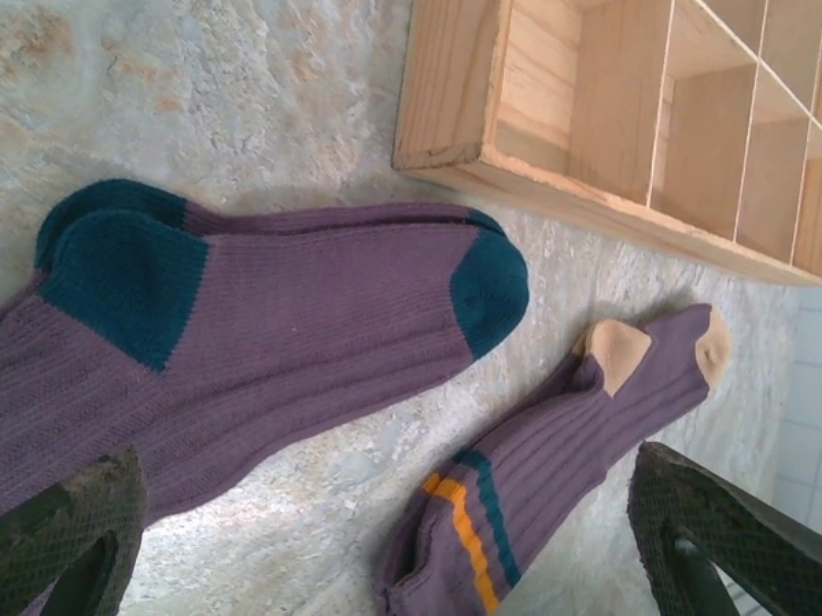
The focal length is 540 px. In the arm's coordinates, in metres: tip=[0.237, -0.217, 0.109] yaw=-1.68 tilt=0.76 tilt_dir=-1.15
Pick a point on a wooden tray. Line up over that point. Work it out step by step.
Wooden tray: at (627, 98)
Spot straight below the gripper: (200, 369)
Gap right in the image ≈ 0.204 m
Gap up in the image ≈ 0.104 m
Image right, in the arm's axes = (cos(yaw), sin(yaw)) = (cos(-1.68), sin(-1.68)) = (-0.109, -0.994)
Image up, in the arm's axes = (-sin(yaw), cos(yaw)) = (0.994, -0.109)
Move = gap right * image right + gap up * image up = 0.204 * (-0.109, -0.994) + 0.104 * (0.994, -0.109) = (0.081, -0.214) m
Goal = tip + move = (0.237, -0.217) + (0.081, -0.214) = (0.318, -0.431) m
Length of the move = sqrt(0.081^2 + (-0.214)^2) = 0.229 m
Lined up to begin with (within 0.02 m)? 0.229 >= 0.02, so no
